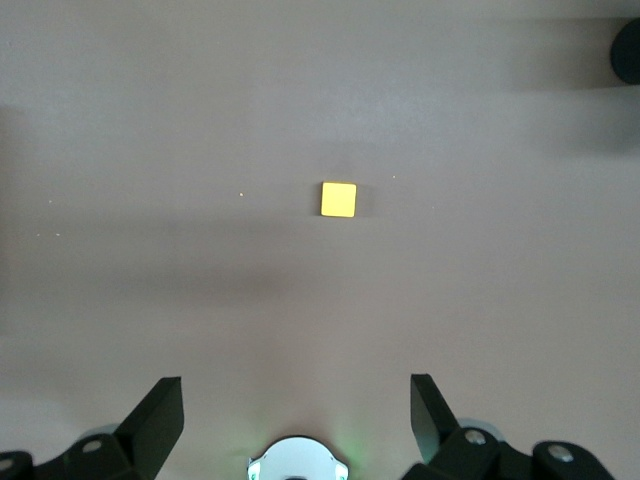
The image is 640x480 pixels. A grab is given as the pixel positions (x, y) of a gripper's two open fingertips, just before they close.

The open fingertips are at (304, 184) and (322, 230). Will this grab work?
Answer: No

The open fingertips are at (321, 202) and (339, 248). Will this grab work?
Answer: No

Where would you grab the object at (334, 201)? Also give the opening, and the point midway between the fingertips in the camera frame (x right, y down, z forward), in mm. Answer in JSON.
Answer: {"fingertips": [[316, 197], [359, 198]], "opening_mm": 69, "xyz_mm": [25, -69, 614]}

